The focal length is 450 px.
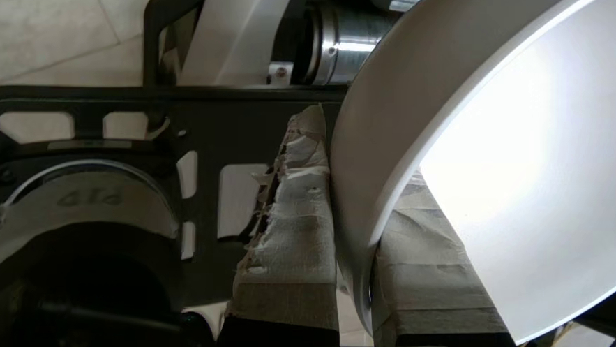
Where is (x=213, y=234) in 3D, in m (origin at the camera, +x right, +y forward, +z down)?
(-0.062, 0.296, 0.039)

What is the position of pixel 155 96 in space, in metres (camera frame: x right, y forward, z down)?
(-0.086, 0.252, -0.044)

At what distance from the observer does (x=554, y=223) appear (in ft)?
0.66

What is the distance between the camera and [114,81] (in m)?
0.71

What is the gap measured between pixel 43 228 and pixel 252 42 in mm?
354

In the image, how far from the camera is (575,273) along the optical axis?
199mm

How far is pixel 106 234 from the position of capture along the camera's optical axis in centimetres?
18.1

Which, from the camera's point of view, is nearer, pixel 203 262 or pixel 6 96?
pixel 6 96

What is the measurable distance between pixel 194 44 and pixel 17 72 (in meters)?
0.35

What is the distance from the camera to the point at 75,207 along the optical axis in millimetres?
191

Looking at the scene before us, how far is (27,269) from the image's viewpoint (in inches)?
6.51

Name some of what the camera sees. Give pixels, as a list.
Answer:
- dish (554, 139)

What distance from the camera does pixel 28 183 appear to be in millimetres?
223

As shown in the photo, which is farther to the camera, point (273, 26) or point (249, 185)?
point (273, 26)

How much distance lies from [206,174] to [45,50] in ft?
1.73

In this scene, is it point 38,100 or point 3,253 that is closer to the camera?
point 3,253

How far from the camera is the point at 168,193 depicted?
252mm

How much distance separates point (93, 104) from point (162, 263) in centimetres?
10.0
